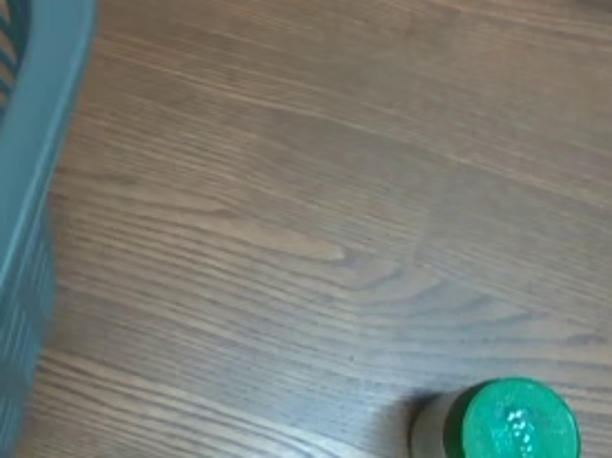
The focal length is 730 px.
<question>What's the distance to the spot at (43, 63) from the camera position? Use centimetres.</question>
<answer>~18.6 cm</answer>
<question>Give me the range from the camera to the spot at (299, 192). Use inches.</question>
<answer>~19.4 in</answer>
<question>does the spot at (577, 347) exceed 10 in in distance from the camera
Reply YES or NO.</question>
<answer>YES</answer>
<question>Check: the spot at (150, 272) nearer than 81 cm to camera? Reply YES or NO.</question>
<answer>YES</answer>
